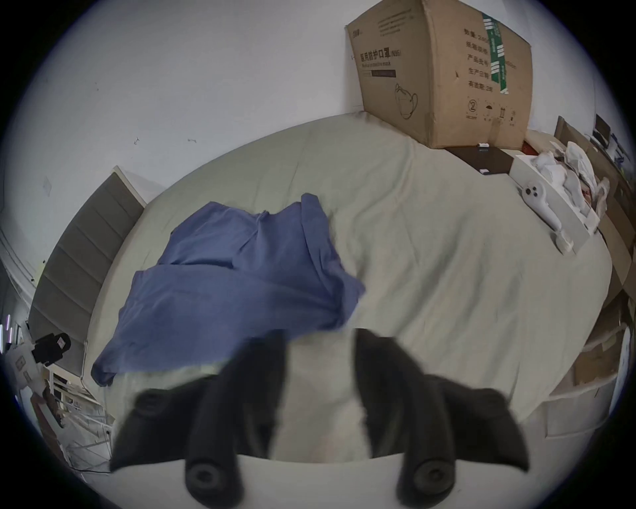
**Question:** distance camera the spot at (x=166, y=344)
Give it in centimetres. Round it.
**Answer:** 23 centimetres

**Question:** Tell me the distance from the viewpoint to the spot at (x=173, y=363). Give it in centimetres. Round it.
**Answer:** 21 centimetres

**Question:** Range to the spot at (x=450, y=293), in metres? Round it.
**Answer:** 0.19 metres

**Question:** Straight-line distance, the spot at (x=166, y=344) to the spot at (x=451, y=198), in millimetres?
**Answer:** 576 millimetres

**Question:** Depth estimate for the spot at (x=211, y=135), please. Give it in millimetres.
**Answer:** 761 millimetres

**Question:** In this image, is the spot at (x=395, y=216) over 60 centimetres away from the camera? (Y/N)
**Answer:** N

